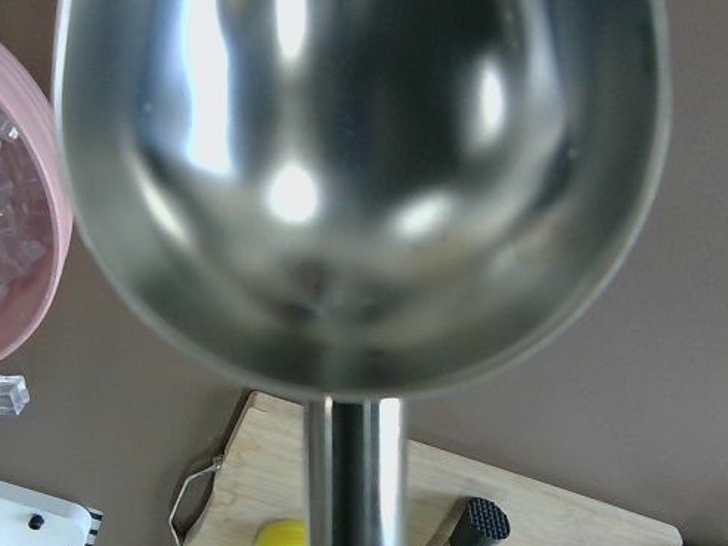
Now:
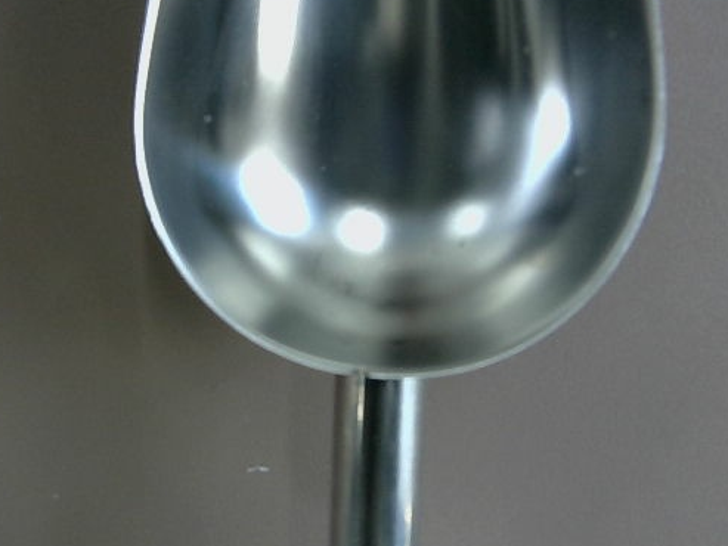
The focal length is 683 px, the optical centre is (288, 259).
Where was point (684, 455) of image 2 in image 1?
[665, 388]
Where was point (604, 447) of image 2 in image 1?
[636, 377]
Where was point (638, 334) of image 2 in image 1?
[672, 340]
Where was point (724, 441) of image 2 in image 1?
[682, 387]
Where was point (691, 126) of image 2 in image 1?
out of view
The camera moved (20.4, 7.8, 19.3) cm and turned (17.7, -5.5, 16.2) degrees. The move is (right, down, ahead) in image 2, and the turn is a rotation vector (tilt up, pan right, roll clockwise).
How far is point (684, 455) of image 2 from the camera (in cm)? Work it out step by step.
Same point in image 1: (665, 388)
Lens distortion: small
Without the rotation = (665, 388) rotated by (-17.7, 5.5, -16.2) degrees = (853, 496)
Disparity in x = 853 − 684 = 169 px
Pixels from centre = 853 − 288 = 565 px
Depth = (focal length × move right − pixels from centre × move ahead) ÷ disparity = (683 × 20.4 − 565 × 19.3) ÷ 169 = (13933.2 − 10904.5) ÷ 169 = 3028.7 ÷ 169 = 17.9 cm
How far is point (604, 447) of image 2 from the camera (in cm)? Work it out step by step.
Same point in image 1: (636, 377)
Lens distortion: small
Without the rotation = (636, 377) rotated by (-17.7, 5.5, -16.2) degrees = (813, 492)
Disparity in x = 813 − 604 = 209 px
Pixels from centre = 813 − 288 = 525 px
Depth = (focal length × move right − pixels from centre × move ahead) ÷ disparity = (683 × 20.4 − 525 × 19.3) ÷ 209 = (13933.2 − 10132.5) ÷ 209 = 3800.7 ÷ 209 = 18.2 cm
